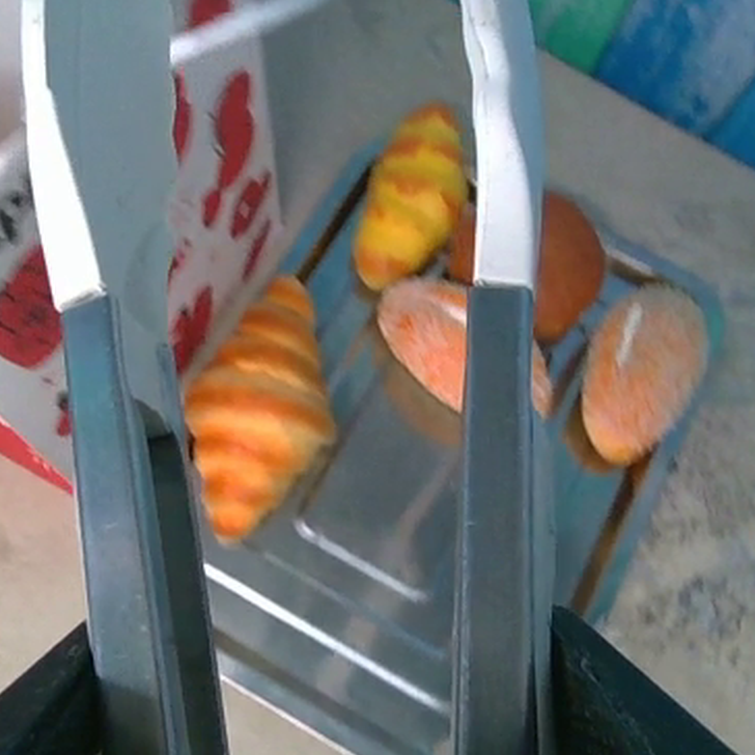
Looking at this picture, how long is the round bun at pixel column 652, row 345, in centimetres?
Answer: 10.6 centimetres.
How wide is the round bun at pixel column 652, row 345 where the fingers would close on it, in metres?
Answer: 0.060 metres.
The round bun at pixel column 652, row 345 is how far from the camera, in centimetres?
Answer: 45.2 centimetres.
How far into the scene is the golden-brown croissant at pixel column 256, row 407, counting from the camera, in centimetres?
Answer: 42.6 centimetres.
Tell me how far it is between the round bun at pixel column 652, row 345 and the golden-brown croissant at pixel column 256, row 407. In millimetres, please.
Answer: 223 millimetres.
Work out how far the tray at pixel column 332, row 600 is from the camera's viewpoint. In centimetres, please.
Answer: 44.3 centimetres.
